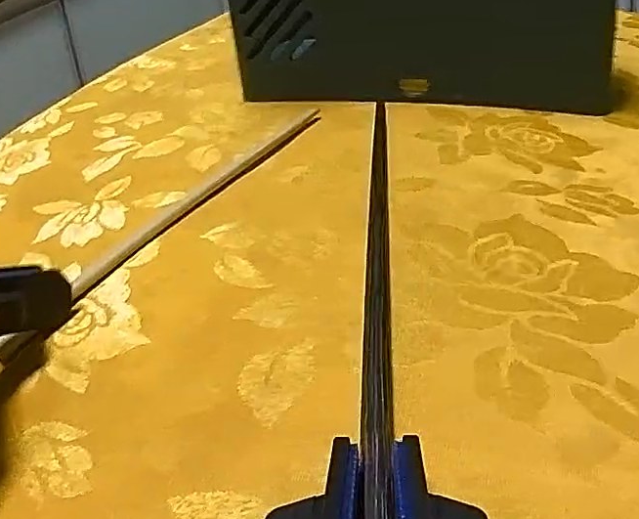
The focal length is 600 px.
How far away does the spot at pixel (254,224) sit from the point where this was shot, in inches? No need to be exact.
9 inches.
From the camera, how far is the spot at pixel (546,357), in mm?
153 millimeters.
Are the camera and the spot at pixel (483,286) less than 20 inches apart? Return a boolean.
True
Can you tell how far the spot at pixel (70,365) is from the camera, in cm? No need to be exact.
17 centimeters.
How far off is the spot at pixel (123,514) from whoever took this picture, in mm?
127 millimeters.
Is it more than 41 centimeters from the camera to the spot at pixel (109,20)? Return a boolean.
True
